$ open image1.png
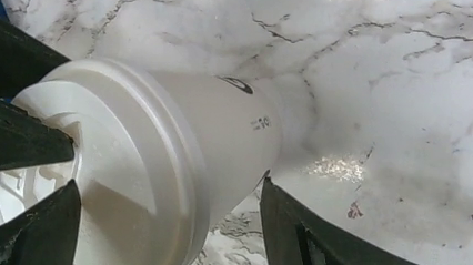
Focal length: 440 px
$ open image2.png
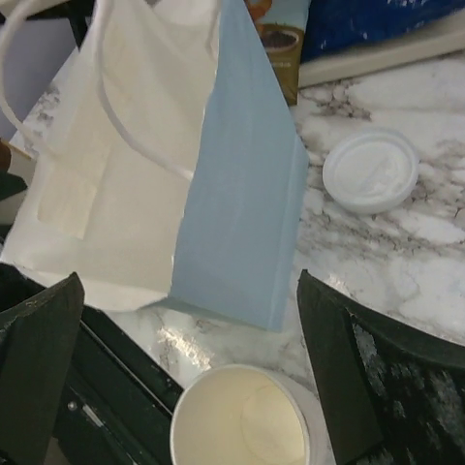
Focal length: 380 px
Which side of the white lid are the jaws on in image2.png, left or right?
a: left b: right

a

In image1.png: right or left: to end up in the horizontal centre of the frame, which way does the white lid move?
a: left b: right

b

